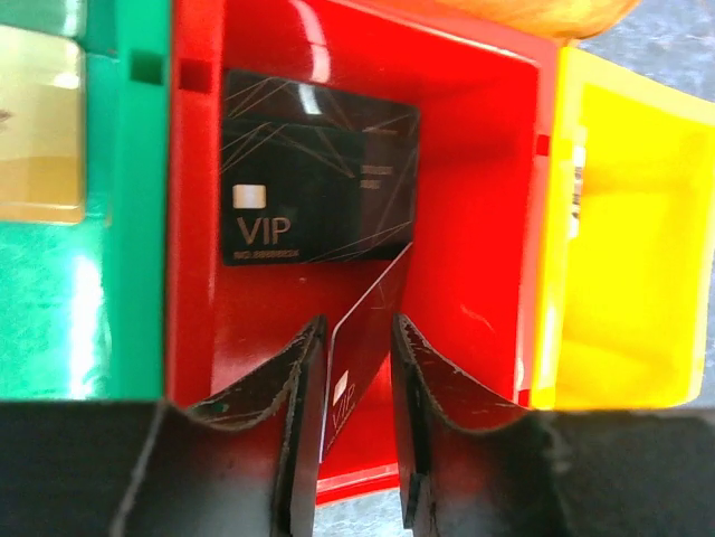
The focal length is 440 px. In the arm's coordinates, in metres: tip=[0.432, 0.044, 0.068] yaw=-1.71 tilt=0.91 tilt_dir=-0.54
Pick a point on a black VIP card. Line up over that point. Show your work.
Black VIP card: pixel (313, 178)
Going straight down, the gripper lands at: (309, 309)
Offset right in the picture ≈ -0.004 m
Offset up in the picture ≈ 0.054 m
Picture right, in the arm's axes = (cos(yaw), sin(yaw)) = (cos(-1.71), sin(-1.71)) = (-0.139, -0.990)
Picture up, in the arm's axes = (-sin(yaw), cos(yaw)) = (0.990, -0.139)
Move = offset right * picture right + offset up * picture up = -0.004 * (-0.139, -0.990) + 0.054 * (0.990, -0.139) = (0.054, -0.004) m
Target = tip + move = (0.432, 0.044) + (0.054, -0.004) = (0.486, 0.040) m
Length of the move = sqrt(0.054^2 + (-0.004)^2) = 0.054 m
Already lined up (within 0.02 m)? 0.054 >= 0.02, so no
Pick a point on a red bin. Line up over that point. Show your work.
Red bin: pixel (480, 203)
Going straight down, the gripper lands at: (309, 309)
Offset right in the picture ≈ 0.049 m
Offset up in the picture ≈ 0.043 m
Picture right, in the arm's axes = (cos(yaw), sin(yaw)) = (cos(-1.71), sin(-1.71)) = (-0.139, -0.990)
Picture up, in the arm's axes = (-sin(yaw), cos(yaw)) = (0.990, -0.139)
Move = offset right * picture right + offset up * picture up = 0.049 * (-0.139, -0.990) + 0.043 * (0.990, -0.139) = (0.036, -0.054) m
Target = tip + move = (0.432, 0.044) + (0.036, -0.054) = (0.468, -0.010) m
Length of the move = sqrt(0.036^2 + (-0.054)^2) = 0.065 m
Already lined up (within 0.02 m)? 0.065 >= 0.02, so no
